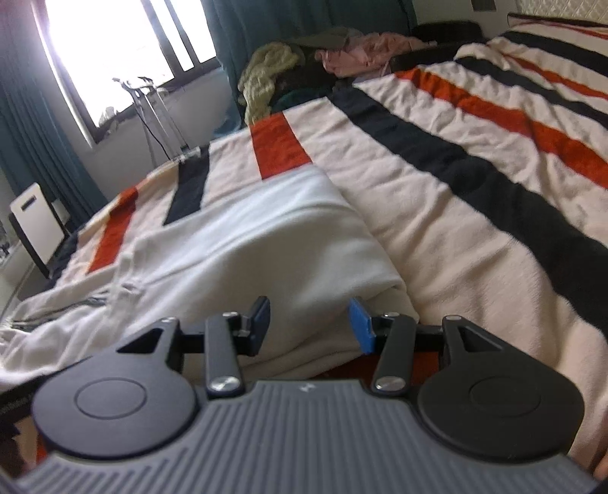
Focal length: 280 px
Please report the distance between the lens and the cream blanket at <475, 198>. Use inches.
10.2 inches

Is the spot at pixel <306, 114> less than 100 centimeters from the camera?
yep

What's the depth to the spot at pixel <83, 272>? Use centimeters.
43.6 centimeters

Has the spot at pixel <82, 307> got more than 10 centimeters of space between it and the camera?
yep

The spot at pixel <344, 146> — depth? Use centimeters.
46.3 centimeters

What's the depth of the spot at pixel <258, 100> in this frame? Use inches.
48.5 inches

